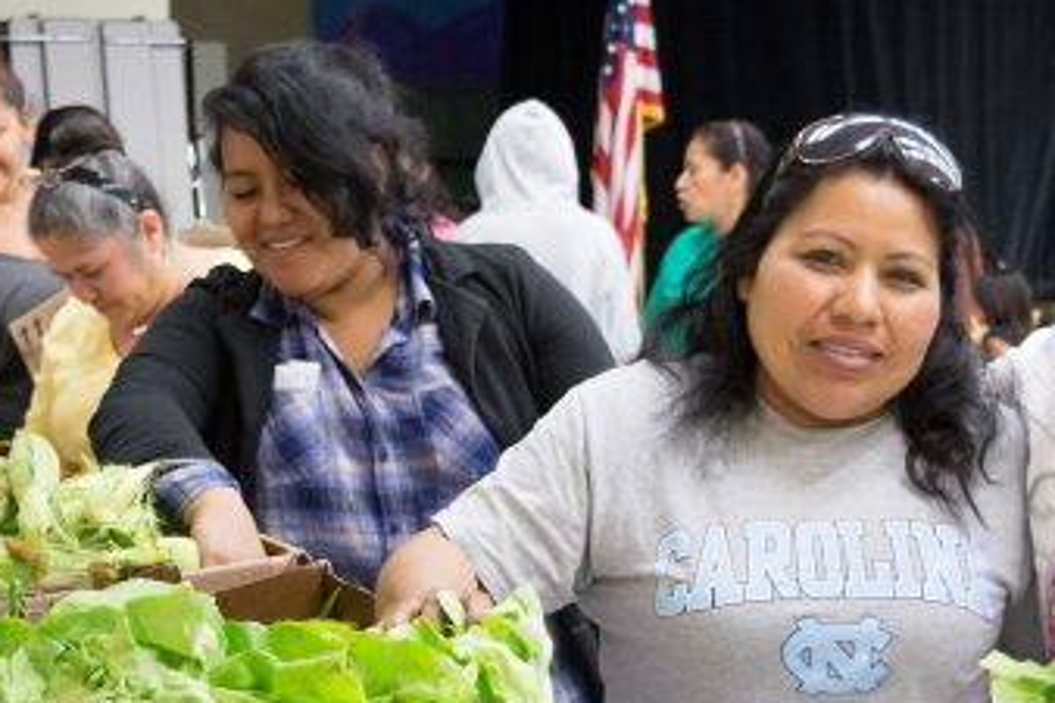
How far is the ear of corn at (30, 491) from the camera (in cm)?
147.3
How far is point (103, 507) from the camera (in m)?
1.452
